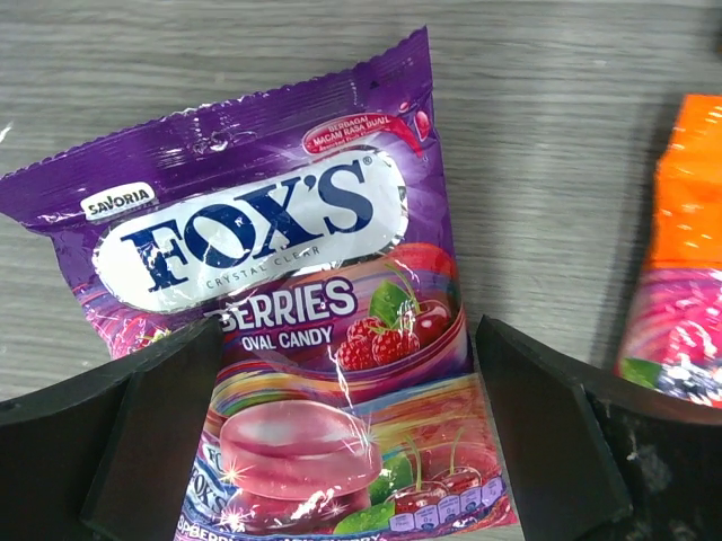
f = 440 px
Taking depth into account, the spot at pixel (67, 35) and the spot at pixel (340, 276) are 12.3 cm apart.
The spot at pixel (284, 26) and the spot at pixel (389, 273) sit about 8.5 cm from each other.
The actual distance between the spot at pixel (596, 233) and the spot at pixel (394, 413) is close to 8.7 cm.
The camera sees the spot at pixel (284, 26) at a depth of 13.8 cm.
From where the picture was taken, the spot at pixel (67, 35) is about 14.6 cm away.
